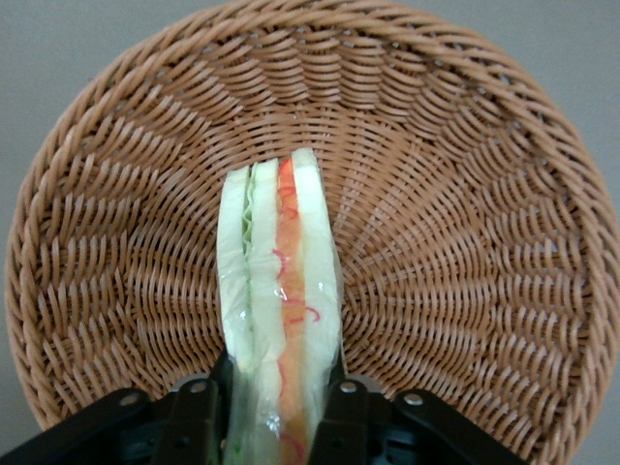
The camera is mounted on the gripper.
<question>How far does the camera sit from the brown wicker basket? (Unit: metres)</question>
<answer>0.214</answer>
